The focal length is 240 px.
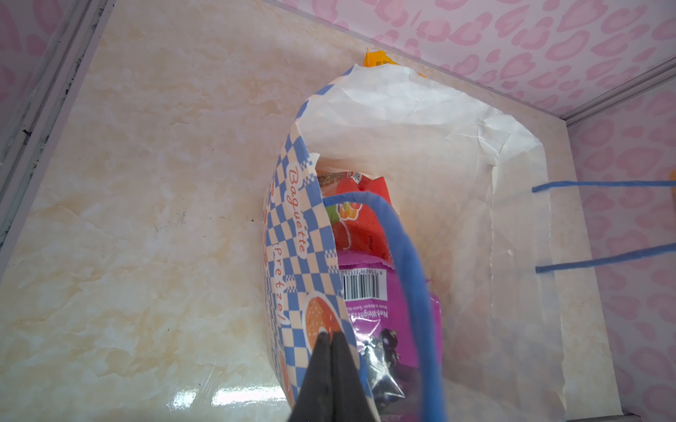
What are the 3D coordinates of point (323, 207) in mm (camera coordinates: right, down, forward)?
(-3, -1, 119)

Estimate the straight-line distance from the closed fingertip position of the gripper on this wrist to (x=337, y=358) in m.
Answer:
0.018

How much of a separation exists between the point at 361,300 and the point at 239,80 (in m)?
0.410

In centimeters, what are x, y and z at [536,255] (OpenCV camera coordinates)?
(17.3, 3.5, 19.7)

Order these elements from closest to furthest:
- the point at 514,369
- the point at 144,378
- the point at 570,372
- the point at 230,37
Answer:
the point at 514,369 → the point at 144,378 → the point at 230,37 → the point at 570,372

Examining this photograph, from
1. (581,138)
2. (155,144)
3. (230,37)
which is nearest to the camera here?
(155,144)

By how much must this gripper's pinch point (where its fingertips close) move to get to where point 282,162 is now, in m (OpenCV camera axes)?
(-0.029, -0.079, 0.054)

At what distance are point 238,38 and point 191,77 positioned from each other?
0.389ft

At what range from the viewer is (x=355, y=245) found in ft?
0.797

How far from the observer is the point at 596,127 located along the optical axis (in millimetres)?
683

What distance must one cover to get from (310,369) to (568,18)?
77.6 centimetres

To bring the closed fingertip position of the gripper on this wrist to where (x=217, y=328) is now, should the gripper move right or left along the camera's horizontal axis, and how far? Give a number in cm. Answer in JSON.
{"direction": "left", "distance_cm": 15.5}

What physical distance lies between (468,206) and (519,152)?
0.071 meters

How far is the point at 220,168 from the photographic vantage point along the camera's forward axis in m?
0.375

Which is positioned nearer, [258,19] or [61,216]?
[61,216]

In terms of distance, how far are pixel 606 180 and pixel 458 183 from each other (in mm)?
702

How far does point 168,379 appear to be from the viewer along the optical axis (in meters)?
0.299

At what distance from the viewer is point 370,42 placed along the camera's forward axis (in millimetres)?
545

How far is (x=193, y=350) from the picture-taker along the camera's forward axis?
1.027 feet

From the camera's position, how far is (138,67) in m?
0.373

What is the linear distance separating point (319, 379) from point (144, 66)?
0.499 metres

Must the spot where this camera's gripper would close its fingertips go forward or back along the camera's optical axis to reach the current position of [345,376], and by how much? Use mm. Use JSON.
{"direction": "back", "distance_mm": 25}

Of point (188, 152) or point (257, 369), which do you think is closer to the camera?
point (257, 369)

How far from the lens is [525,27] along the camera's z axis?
1.686 ft

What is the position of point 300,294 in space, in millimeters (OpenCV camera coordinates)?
(-18, 46, 139)

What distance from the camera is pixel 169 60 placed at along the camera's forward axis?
0.390 m
